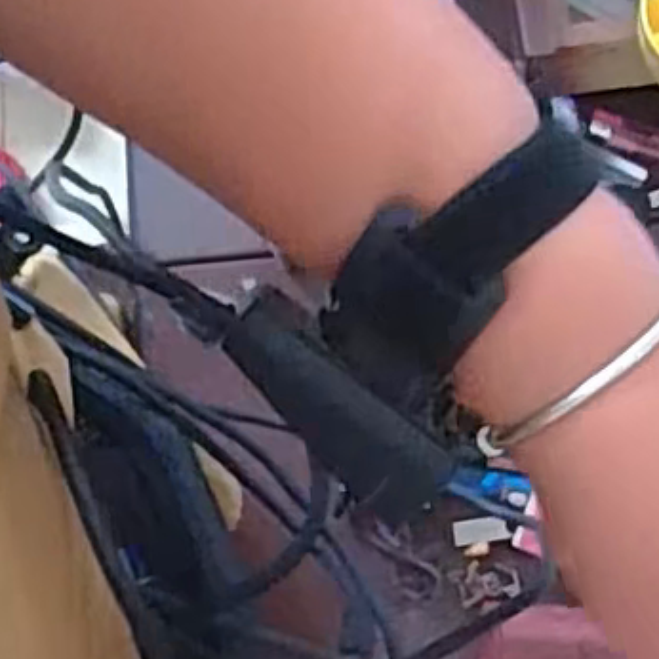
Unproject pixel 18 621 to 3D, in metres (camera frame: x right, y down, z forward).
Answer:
(-0.071, 0.067, 0.289)

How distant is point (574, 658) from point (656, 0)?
0.311 m

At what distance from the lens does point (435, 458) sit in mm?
312

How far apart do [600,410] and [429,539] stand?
14.80 inches

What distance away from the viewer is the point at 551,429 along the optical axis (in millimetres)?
274

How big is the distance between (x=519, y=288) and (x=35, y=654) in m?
0.143

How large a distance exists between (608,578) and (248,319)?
111 millimetres

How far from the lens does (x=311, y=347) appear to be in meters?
0.306

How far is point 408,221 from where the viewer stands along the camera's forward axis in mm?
269

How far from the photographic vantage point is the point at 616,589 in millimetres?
282

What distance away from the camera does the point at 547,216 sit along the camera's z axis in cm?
27.0

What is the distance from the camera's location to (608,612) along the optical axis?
0.936 feet

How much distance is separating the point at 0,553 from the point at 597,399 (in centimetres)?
14.2

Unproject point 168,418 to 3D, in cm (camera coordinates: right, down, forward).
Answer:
(-5.8, 3.1, 43.9)

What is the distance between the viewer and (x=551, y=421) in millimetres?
273

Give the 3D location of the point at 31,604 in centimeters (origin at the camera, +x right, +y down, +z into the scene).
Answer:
(-7.0, 6.5, 29.6)

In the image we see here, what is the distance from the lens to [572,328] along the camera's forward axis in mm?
267
